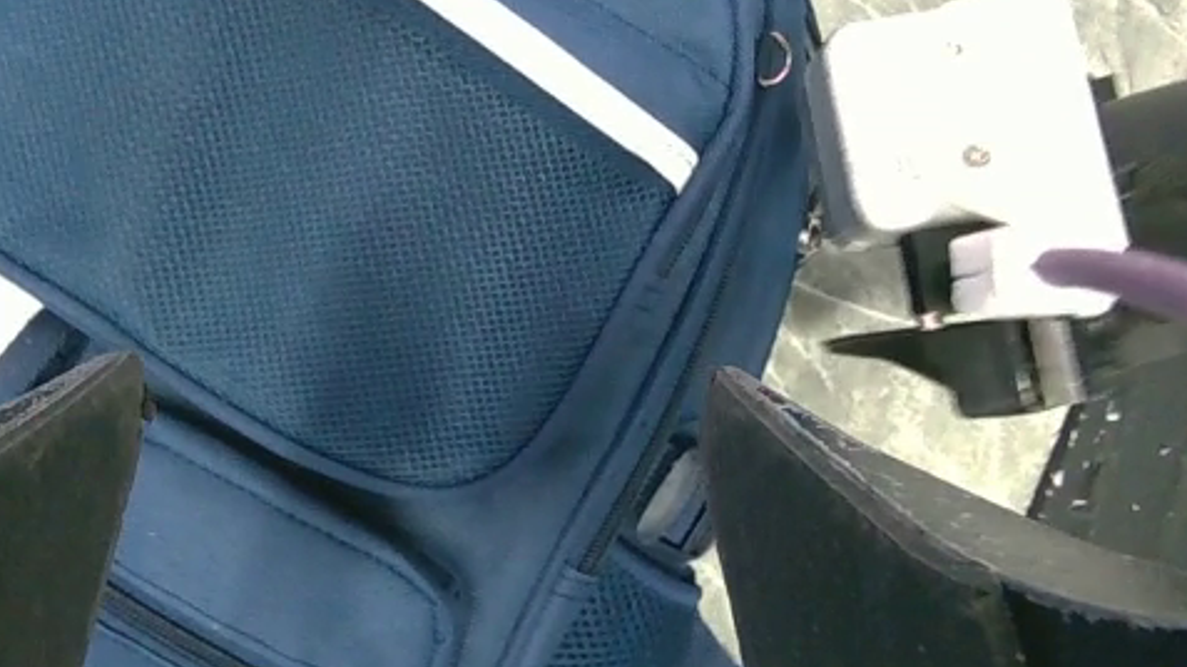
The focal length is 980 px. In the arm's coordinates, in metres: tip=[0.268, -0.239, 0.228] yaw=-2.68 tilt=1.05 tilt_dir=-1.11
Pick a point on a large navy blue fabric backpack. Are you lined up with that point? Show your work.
Large navy blue fabric backpack: at (242, 140)
Spot straight below the gripper: (434, 399)
Gap right in the image ≈ -0.045 m
Gap up in the image ≈ 0.058 m
Image right, in the arm's axes = (cos(yaw), sin(yaw)) = (cos(-2.68), sin(-2.68)) = (-0.895, -0.445)
Image up, in the arm's axes = (-sin(yaw), cos(yaw)) = (0.445, -0.895)
Move = gap right × image right + gap up × image up = -0.045 × (-0.895, -0.445) + 0.058 × (0.445, -0.895) = (0.066, -0.032) m
New position = tip + move = (0.268, -0.239) + (0.066, -0.032) = (0.334, -0.271) m
Distance to move = √(0.066² + (-0.032)²) = 0.073 m
Lined up (within 0.02 m)? 0.073 ≥ 0.02, so no
